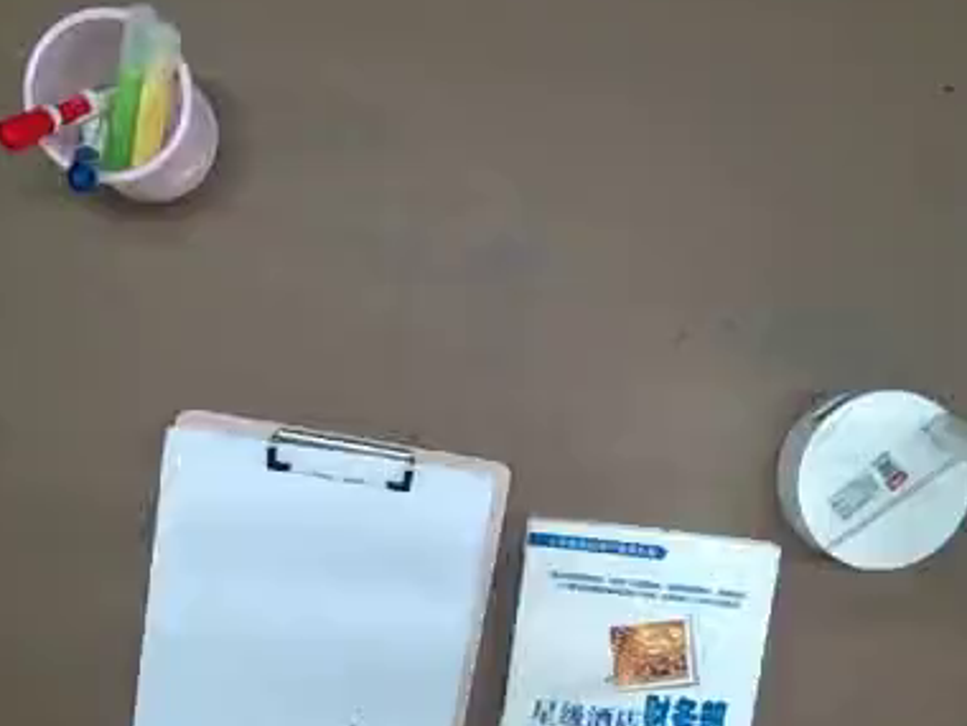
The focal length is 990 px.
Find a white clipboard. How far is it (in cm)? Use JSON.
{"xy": [319, 574], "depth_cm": 65.5}
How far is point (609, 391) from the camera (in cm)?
65.3
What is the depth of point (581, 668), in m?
0.66
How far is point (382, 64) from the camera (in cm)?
62.0
